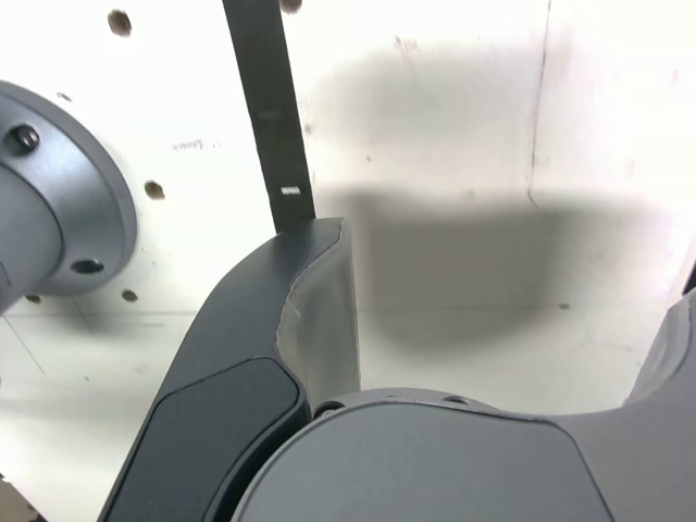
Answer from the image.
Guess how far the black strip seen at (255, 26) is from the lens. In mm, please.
151 mm

